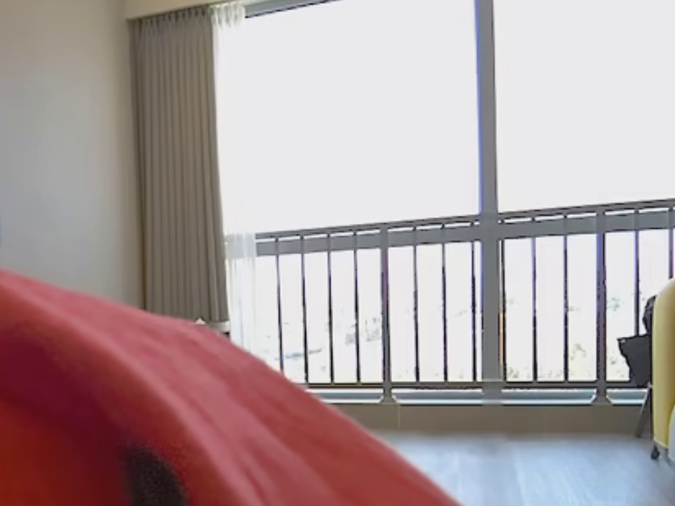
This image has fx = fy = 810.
Q: How far off is the spot at pixel (539, 267) from whoever took this picture, in m?
A: about 3.72 metres
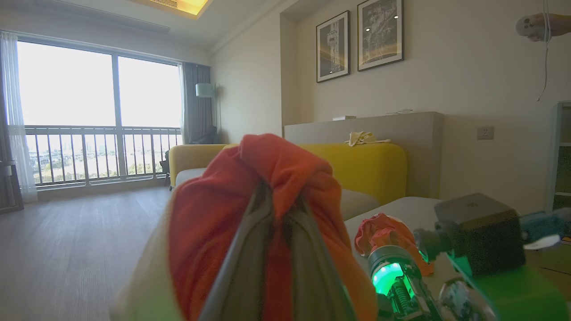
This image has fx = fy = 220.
Q: How far off is the spot at pixel (392, 89) from whoever took this picture, in m?
A: about 1.83 metres
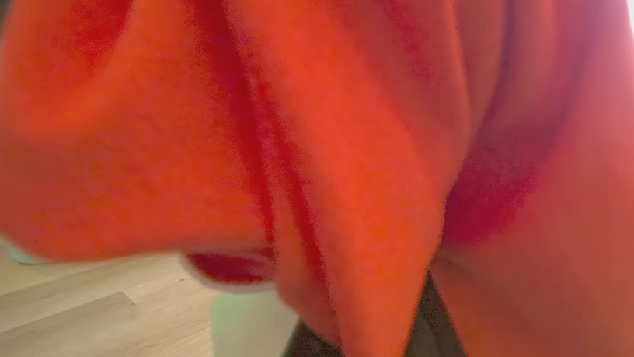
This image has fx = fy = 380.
Q: How far off is the spot at pixel (14, 295) from whoever took this picture, in m?
A: about 1.11 metres
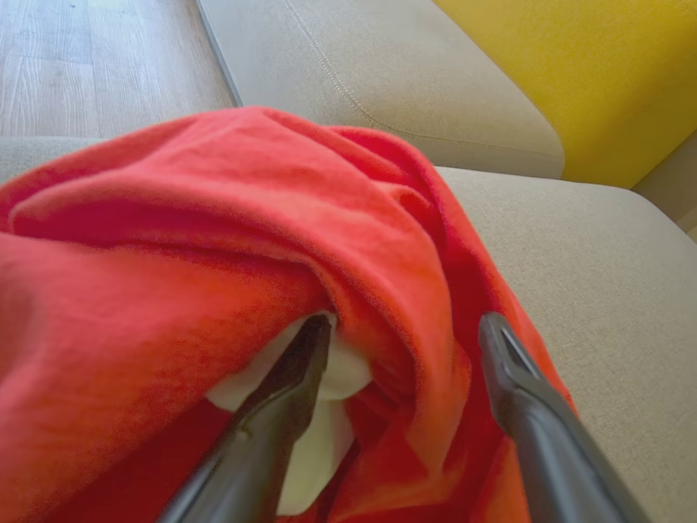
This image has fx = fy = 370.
Q: How far off is the spot at pixel (503, 150) from whoever took this picture, in m?
A: about 0.61 metres
